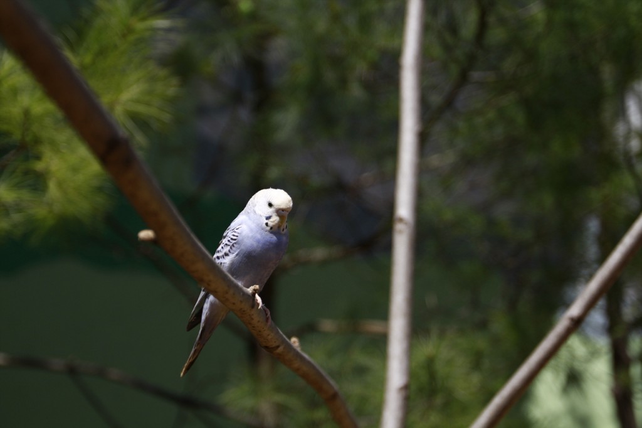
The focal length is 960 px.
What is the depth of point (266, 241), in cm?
76.8
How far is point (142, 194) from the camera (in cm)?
62.9
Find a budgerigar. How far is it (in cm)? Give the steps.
Pixel: (244, 258)
Endpoints: (180, 374), (283, 191)
Apparent span = √((283 − 180)² + (374 − 191)²) = 210 px
Physical span ≈ 17.0 cm
Depth = focal length × physical span ÷ apparent span = 960 × 17.0 ÷ 210 = 77.7 cm
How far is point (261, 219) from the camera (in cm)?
75.3
